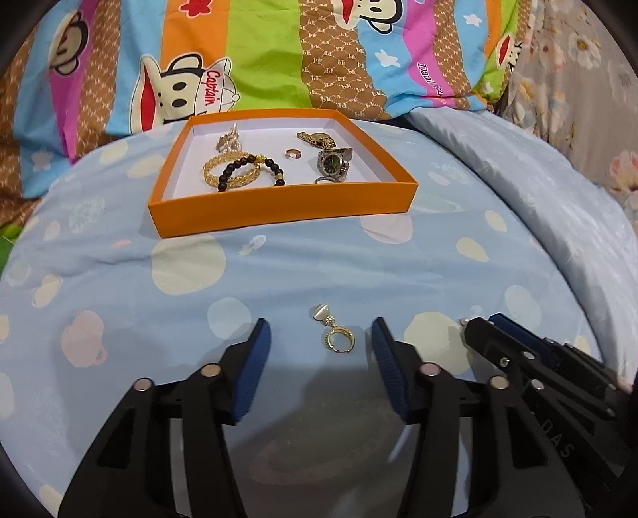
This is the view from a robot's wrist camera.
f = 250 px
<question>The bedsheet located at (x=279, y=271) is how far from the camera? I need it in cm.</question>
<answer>About 15.0 centimeters</answer>
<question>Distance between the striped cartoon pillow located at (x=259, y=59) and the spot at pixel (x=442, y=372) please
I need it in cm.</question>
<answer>About 51.1 centimeters</answer>
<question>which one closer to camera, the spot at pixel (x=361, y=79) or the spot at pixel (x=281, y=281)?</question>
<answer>The spot at pixel (x=281, y=281)</answer>
